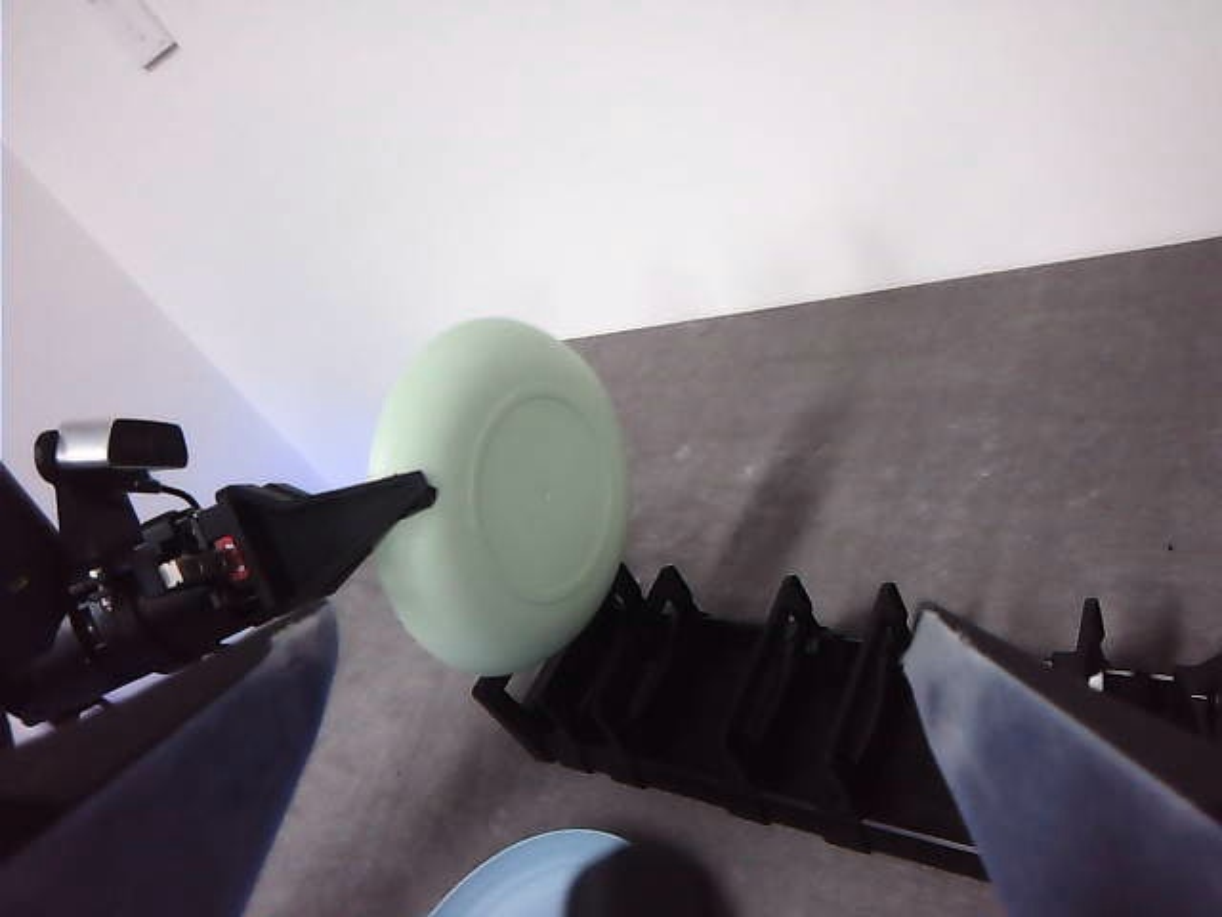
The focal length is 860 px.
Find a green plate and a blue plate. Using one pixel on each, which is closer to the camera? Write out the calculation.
Green plate: pixel (493, 577), depth ≈ 41.4 cm
Blue plate: pixel (527, 879), depth ≈ 50.2 cm
Compare the depths: 41.4 < 50.2
Closer: green plate
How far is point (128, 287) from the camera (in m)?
1.389
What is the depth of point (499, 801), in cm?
57.5
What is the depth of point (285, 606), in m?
0.351
